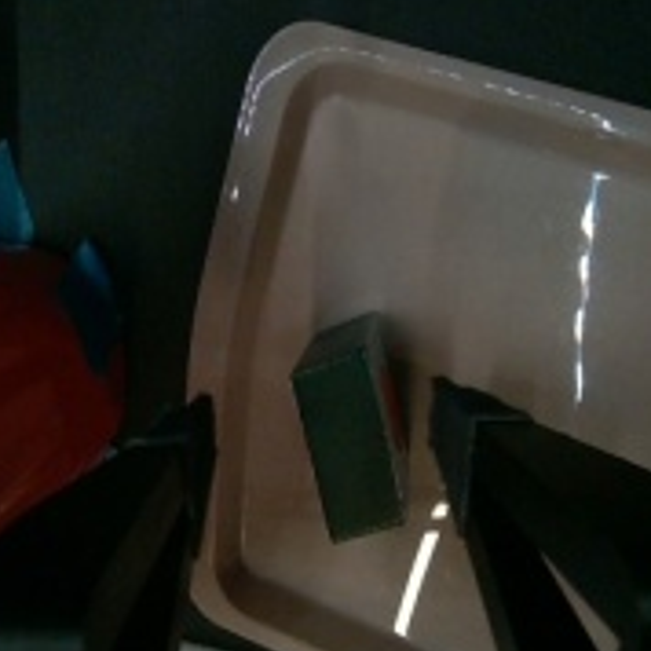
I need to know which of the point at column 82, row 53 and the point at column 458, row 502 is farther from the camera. The point at column 82, row 53 is farther.
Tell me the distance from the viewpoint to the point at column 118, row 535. Around 8.2 centimeters.
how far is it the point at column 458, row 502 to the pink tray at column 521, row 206 About 7.4 centimeters, straight-line.
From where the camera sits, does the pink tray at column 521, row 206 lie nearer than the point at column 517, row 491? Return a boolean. false
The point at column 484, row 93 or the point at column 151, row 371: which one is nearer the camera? It looks like the point at column 484, row 93 is nearer.
